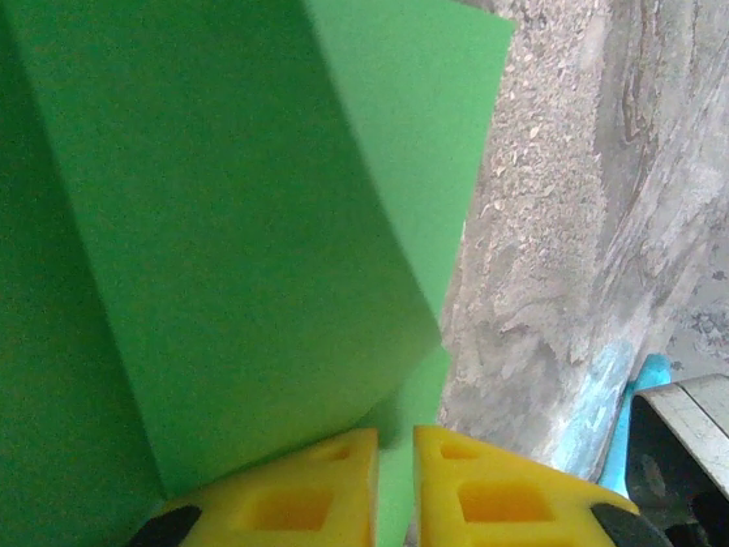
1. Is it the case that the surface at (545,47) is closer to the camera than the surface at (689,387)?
yes
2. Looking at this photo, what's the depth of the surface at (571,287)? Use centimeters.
about 17.5 cm
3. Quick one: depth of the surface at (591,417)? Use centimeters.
about 32.4 cm
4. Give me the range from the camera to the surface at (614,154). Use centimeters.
about 15.4 cm
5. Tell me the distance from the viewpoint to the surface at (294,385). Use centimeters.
about 7.5 cm
